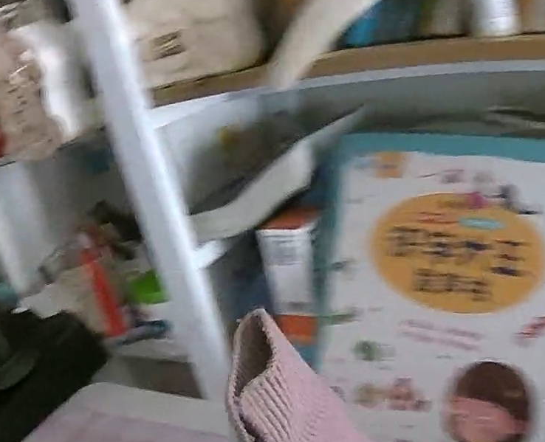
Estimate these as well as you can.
<question>If you measured from the camera, how much farther would the surface at (95, 105) be than the surface at (442, 278)?</question>
<answer>~0.140 m</answer>
<question>As seen in the photo, which lies farther from the camera: the surface at (316, 218) or the surface at (439, 21)?</question>
<answer>The surface at (316, 218)</answer>
<question>Tell me the distance between the camera and the surface at (150, 376).</question>
<answer>~0.674 m</answer>
<question>distance from camera to the surface at (151, 409)?</question>
<answer>~0.591 m</answer>
<question>Estimate how far from the lens the surface at (237, 153) is.</question>
<answer>~0.662 m</answer>
